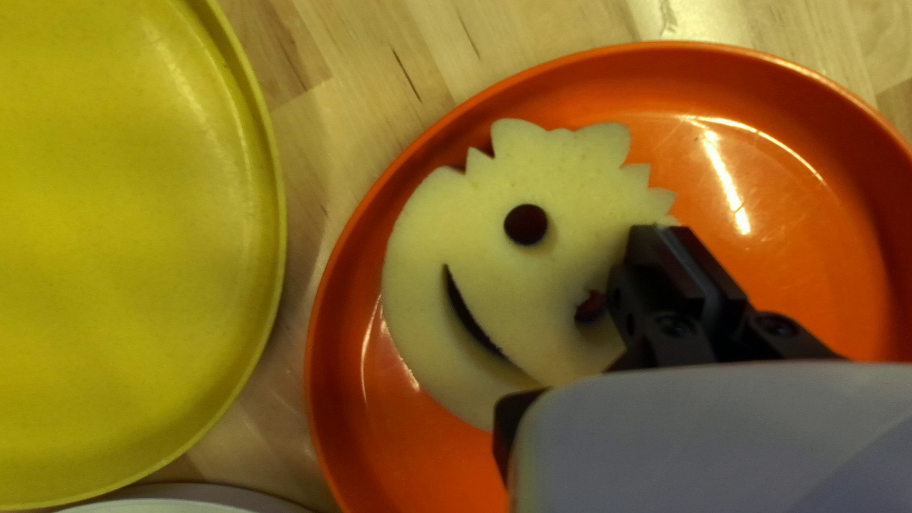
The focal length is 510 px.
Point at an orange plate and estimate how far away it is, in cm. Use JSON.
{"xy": [780, 157], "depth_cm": 19.2}
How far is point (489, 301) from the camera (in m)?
0.16
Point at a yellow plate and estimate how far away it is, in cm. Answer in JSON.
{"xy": [144, 198], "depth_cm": 19.4}
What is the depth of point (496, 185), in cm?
16.1
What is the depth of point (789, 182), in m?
0.19
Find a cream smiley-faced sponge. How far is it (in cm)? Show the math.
Pixel: (508, 239)
Endpoints: (400, 354), (648, 173)
Size in pixels = sqrt((648 - 400)^2 + (354 - 173)^2) = 307 px
Actual size ≈ 9.8 cm
Depth = focal length * actual size / size in pixels = 510 * 9.8 / 307 = 16.3 cm
